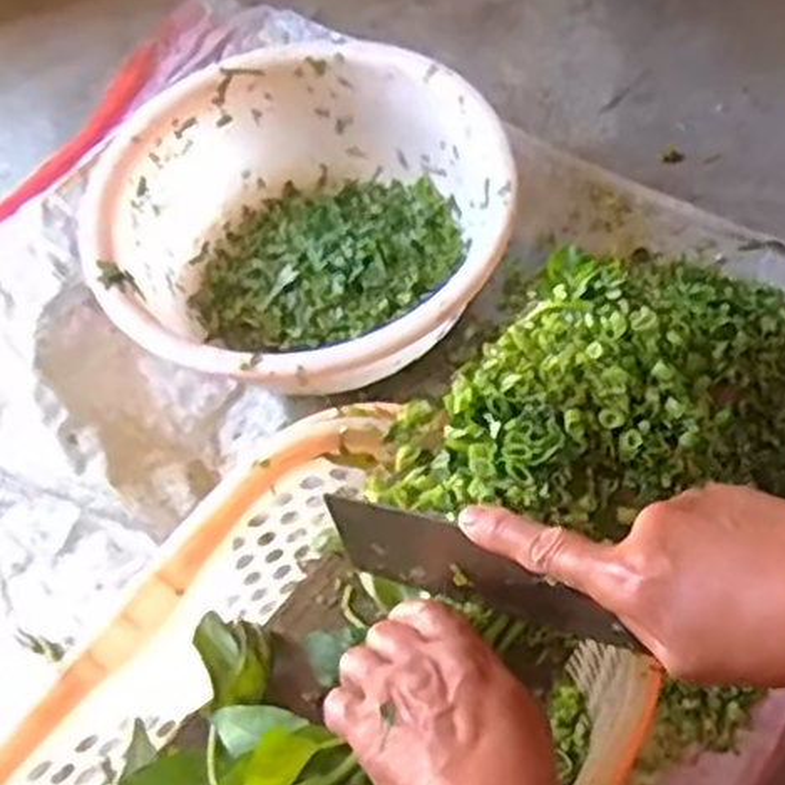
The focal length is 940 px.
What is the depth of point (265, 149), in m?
0.788
